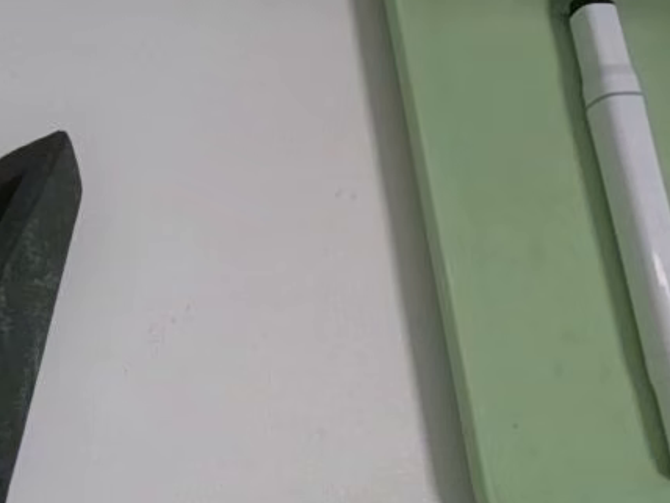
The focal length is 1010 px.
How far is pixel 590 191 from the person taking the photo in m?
0.313

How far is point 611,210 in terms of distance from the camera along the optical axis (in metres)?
0.309

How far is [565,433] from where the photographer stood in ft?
0.945

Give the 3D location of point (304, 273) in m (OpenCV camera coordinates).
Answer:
(-0.008, 0.006, 0.279)

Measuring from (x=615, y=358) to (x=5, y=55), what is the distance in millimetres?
193

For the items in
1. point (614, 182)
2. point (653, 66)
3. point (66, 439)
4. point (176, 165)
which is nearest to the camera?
point (66, 439)

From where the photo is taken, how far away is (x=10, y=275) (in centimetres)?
9.8

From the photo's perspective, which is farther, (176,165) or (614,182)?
(614,182)

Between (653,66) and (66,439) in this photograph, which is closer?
(66,439)

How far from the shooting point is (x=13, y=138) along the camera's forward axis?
26.5 centimetres

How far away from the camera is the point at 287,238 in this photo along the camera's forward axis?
280mm

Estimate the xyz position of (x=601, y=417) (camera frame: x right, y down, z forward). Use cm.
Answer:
(7.8, 4.8, 29.3)

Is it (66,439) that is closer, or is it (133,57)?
(66,439)

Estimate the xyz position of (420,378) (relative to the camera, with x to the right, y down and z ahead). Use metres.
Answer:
(0.024, 0.035, 0.281)

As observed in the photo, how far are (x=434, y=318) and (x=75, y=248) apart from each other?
0.329 feet

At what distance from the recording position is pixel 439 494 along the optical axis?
27.4cm

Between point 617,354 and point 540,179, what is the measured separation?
0.189 ft

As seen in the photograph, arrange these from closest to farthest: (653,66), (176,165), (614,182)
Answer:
1. (176,165)
2. (614,182)
3. (653,66)

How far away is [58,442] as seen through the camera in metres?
0.249

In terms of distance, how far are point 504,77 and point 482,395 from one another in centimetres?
10.1

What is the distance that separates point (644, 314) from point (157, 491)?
0.149m

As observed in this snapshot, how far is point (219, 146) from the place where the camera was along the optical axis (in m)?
0.282

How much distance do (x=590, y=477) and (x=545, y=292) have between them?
0.177 feet
